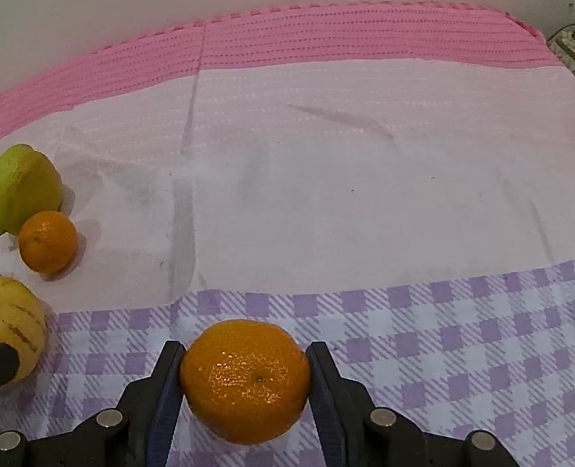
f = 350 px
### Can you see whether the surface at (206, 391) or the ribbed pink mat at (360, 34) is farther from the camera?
the ribbed pink mat at (360, 34)

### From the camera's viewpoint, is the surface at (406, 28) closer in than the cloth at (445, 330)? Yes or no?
no

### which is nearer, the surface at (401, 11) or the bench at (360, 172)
the bench at (360, 172)

